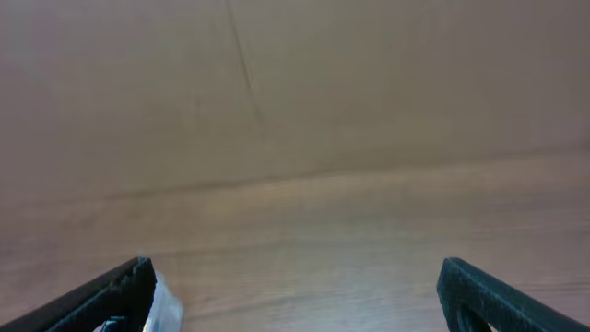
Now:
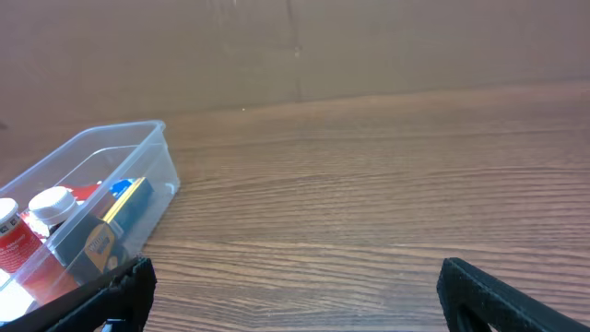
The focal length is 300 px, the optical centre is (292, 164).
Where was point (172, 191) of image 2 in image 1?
[178, 316]
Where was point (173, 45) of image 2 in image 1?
[144, 141]
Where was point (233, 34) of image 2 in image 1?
[204, 132]
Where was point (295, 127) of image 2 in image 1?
[275, 221]
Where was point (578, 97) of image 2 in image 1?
[514, 181]
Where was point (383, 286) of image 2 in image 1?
out of view
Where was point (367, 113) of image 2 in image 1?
[338, 201]
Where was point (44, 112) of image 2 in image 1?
[18, 195]
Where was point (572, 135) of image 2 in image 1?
[505, 238]
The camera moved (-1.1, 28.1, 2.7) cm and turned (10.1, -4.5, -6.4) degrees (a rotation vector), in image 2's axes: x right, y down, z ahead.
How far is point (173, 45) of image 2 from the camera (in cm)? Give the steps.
Match in image 1: (144, 141)
Lens distortion: small
Without the rotation = (144, 141) rotated by (-10.1, 4.5, 6.4) degrees = (173, 179)
Parallax in y = 179 - 45 = 134 px
Pixels from centre = 179 - 164 = 15 px
Depth = (focal length * move down - pixels from centre * move ahead) / parallax = (300 * 28.1 - 15 * 2.7) / 134 = (8430 - 40.5) / 134 = 8389.5 / 134 = 62.6 cm
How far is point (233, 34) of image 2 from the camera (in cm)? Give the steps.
Match in image 1: (204, 132)
Lens distortion: small
Without the rotation = (204, 132) rotated by (-10.1, 4.5, 6.4) degrees = (231, 177)
Parallax in y = 177 - 34 = 143 px
Pixels from centre = 177 - 164 = 13 px
Depth = (focal length * move down - pixels from centre * move ahead) / parallax = (300 * 28.1 - 13 * 2.7) / 143 = (8430 - 35.1) / 143 = 8394.9 / 143 = 58.7 cm
